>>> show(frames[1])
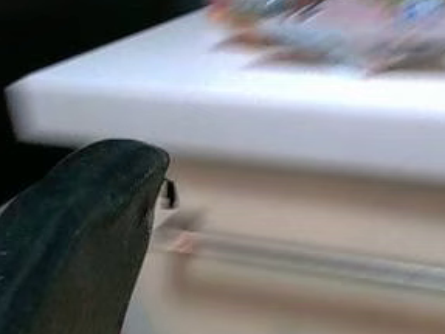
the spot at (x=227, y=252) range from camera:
40.3 centimeters
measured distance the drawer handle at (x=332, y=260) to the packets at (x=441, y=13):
15.6 centimeters
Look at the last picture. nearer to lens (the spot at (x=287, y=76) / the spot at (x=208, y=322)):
the spot at (x=287, y=76)
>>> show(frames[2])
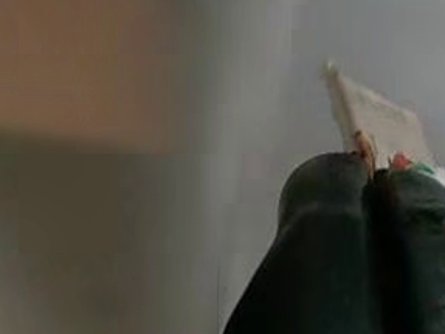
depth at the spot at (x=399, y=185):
7.8 centimeters
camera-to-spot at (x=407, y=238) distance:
6.7 centimeters
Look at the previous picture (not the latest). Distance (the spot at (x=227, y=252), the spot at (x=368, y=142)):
12.8 centimeters
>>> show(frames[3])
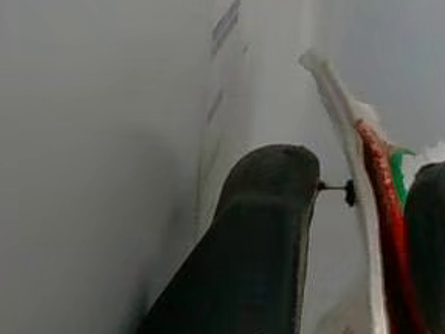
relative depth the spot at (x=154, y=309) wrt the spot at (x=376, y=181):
-3.1 centimeters
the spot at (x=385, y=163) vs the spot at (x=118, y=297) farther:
the spot at (x=385, y=163)
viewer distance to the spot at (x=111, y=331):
6.7 centimeters
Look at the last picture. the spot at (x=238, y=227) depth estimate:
7.1 centimeters
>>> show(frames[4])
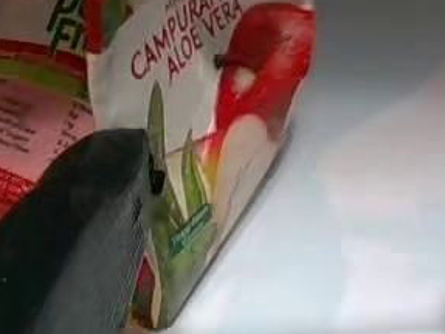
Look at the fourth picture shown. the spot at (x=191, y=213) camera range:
12.8 centimeters
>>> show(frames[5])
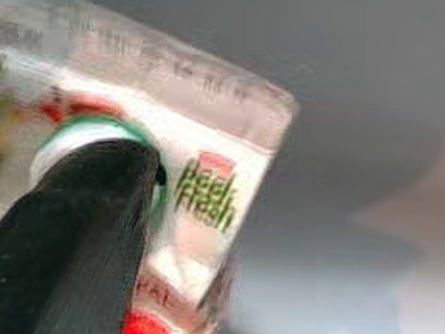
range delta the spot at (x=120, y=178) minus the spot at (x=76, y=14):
-3.0 centimeters
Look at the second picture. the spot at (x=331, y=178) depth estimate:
8.1 centimeters
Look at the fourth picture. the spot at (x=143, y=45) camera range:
10.1 centimeters
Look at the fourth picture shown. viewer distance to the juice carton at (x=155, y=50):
10.5 centimeters
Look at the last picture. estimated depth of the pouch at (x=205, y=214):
12.5 centimeters
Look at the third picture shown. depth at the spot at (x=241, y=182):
8.2 centimeters
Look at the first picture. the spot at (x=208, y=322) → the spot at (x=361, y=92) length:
20.3 centimeters
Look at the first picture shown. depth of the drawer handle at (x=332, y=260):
36.9 centimeters
